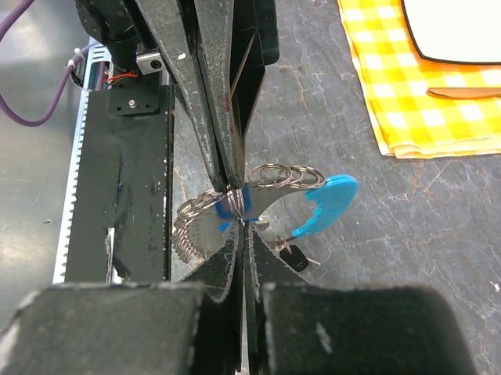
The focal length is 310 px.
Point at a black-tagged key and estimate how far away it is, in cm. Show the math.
Pixel: (294, 258)
Edge pixels: (285, 248), (305, 268)
Size in the image = √((305 - 285)² + (268 - 248)²) = 28 px
True size ≈ 3.0 cm
Distance = focal length · true size / size in the image = 310 · 3.0 / 28 = 33.2 cm
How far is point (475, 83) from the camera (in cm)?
41.5
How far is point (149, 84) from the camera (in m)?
0.431
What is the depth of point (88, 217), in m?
0.367
